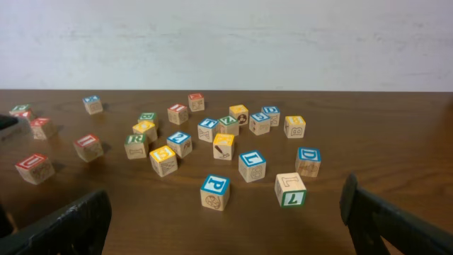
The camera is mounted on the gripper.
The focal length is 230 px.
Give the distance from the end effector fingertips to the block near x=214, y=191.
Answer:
roughly 19.1 cm
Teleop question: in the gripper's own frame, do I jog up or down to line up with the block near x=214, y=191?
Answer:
down
